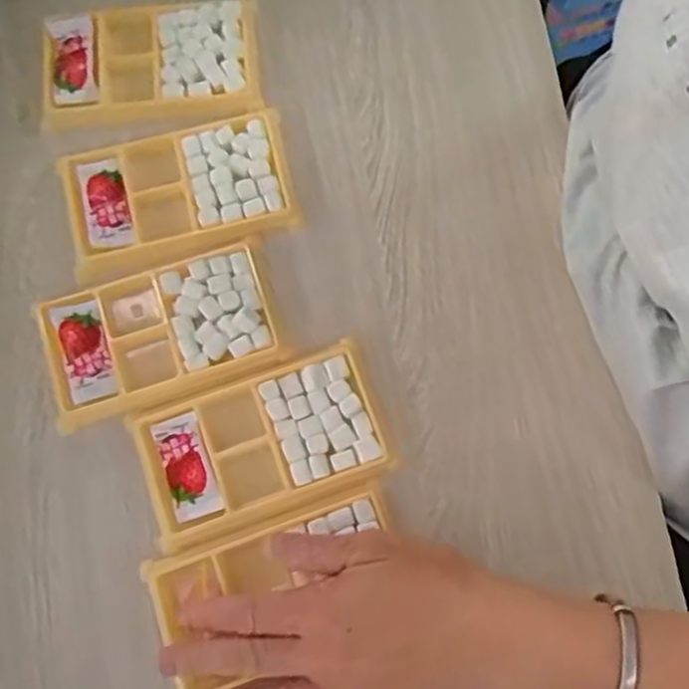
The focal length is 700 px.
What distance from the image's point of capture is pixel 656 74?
0.221 meters

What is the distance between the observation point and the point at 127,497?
403 mm

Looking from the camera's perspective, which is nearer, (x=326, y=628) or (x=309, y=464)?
(x=326, y=628)

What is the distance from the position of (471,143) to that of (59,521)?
33.4cm

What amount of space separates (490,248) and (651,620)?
21.9 cm

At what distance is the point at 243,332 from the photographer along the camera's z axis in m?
0.402

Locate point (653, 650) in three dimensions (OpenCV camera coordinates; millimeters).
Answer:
(131, 129, 298)

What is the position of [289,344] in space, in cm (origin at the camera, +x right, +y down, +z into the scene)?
(-3.1, 0.0, 40.1)

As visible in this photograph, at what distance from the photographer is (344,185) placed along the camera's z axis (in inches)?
16.80

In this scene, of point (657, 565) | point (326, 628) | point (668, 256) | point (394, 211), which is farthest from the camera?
point (394, 211)

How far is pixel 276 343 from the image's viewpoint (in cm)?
40.1

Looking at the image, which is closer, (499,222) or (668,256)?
(668,256)

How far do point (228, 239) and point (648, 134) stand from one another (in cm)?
24.8

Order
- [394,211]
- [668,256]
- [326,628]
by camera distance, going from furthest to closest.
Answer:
1. [394,211]
2. [326,628]
3. [668,256]

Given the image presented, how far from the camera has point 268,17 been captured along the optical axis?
0.447m

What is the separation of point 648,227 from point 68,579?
346 mm

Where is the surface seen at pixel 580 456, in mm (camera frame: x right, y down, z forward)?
(131, 62, 392)

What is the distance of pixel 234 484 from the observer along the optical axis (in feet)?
1.269

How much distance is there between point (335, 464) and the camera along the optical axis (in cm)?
38.7

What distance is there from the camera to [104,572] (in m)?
0.396

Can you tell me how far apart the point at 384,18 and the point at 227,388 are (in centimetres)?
26.3

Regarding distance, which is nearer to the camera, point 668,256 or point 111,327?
point 668,256

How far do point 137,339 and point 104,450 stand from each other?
6.7 centimetres
